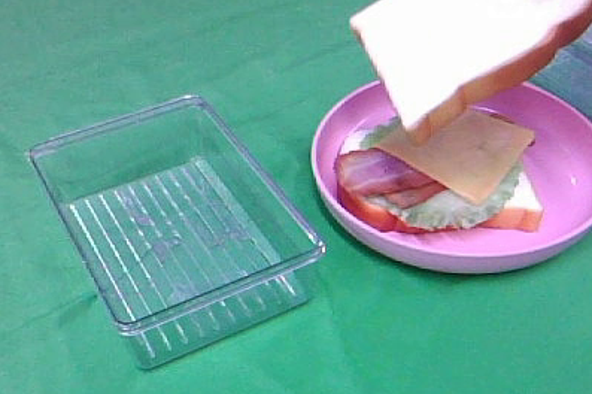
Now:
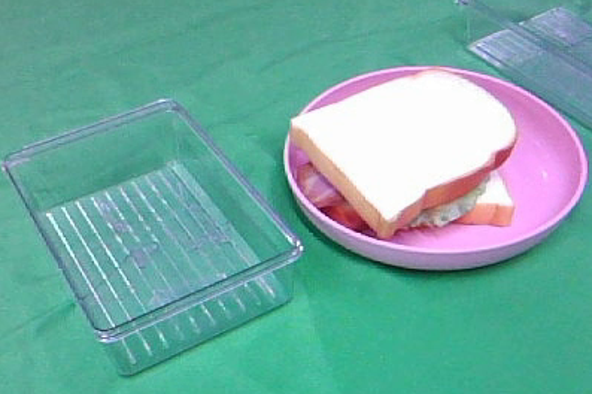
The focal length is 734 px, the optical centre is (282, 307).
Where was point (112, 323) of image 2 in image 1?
[133, 316]
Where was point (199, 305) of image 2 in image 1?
[219, 301]
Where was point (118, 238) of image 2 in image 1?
[140, 231]
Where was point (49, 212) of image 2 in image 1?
[73, 204]
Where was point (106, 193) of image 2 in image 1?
[129, 187]
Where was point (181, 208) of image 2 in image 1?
[203, 204]
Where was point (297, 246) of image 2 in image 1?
[319, 246]
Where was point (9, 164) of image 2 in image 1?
[35, 155]
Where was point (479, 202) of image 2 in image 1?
[507, 206]
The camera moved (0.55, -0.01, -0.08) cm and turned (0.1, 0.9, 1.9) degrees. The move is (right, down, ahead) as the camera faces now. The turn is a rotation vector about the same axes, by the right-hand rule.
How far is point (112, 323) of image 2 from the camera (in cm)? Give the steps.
Same point in image 1: (133, 316)
Lens distortion: small
Without the rotation = (133, 316) rotated by (-0.1, -0.9, -1.9) degrees = (121, 322)
Shift in x = 121 - 112 = 9 px, too small to triangulate
Estimated depth ≈ 47.0 cm
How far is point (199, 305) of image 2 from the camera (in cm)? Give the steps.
Same point in image 1: (219, 301)
Lens distortion: small
Without the rotation = (219, 301) rotated by (-0.1, -0.9, -1.9) degrees = (207, 305)
Shift in x = 207 - 199 = 8 px, too small to triangulate
Estimated depth ≈ 43.0 cm
